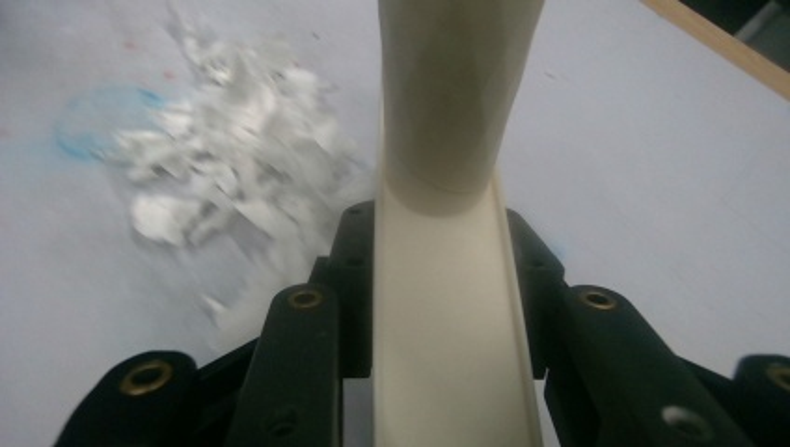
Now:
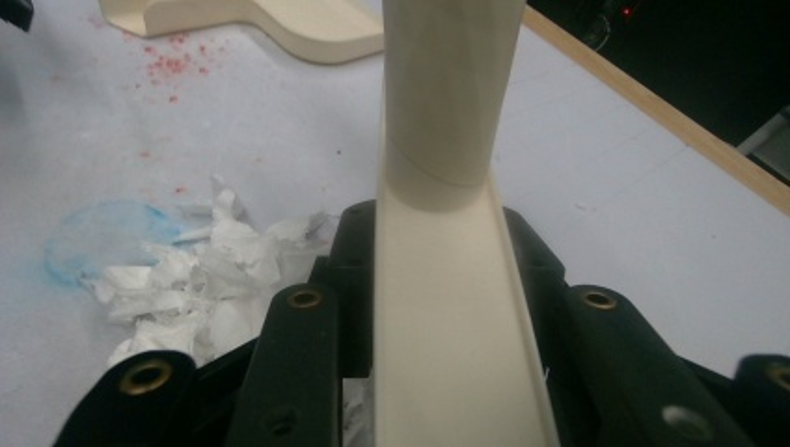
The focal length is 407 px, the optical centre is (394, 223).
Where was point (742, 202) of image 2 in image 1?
[711, 64]
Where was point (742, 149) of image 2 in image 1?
[734, 43]
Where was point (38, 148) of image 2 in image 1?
[24, 42]
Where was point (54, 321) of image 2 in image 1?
[78, 185]
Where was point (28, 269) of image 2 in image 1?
[44, 145]
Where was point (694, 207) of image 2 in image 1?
[663, 70]
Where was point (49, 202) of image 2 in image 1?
[48, 90]
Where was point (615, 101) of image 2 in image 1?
out of view
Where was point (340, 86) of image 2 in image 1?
out of view
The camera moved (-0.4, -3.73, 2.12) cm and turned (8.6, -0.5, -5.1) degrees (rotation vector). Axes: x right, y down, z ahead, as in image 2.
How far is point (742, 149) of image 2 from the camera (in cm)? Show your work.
In image 1: (734, 43)
Lens distortion: small
With the camera's turn undone = (734, 43) rotated by (-8.6, 0.5, 5.1) degrees = (735, 140)
Shift in y = 140 − 149 = -9 px, too small to triangulate
Depth by eye ≈ 129.3 cm
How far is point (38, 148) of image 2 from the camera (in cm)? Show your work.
In image 1: (24, 42)
Lens distortion: small
With the camera's turn undone = (24, 42) rotated by (-8.6, 0.5, 5.1) degrees = (65, 83)
Shift in y = 83 − 148 = -65 px
Pixels from centre = 83 − 223 = -140 px
Depth = (focal length × move down − pixels from centre × move ahead) ÷ shift = (407 × (-3.73) − (-140) × 2.12) ÷ (-65) = (-1518.11 − (-296.8)) ÷ (-65) = -1221.31 ÷ (-65) = 18.8 cm
